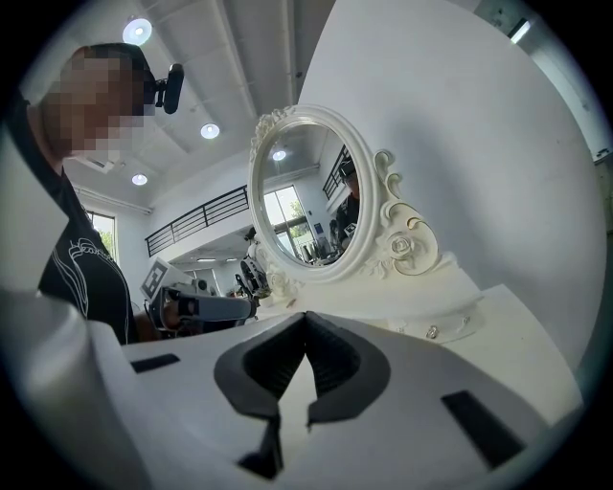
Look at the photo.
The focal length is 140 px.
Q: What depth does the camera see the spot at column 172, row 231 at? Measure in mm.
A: The spot at column 172, row 231 sits about 3928 mm away.
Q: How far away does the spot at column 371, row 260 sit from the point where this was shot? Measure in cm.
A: Estimated at 36.7 cm.
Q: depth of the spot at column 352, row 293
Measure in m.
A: The depth is 0.408 m.
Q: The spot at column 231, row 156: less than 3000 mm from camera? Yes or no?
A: No
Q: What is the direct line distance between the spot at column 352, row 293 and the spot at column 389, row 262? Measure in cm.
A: Approximately 14.3 cm.
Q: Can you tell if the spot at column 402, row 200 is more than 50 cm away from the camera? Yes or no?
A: No
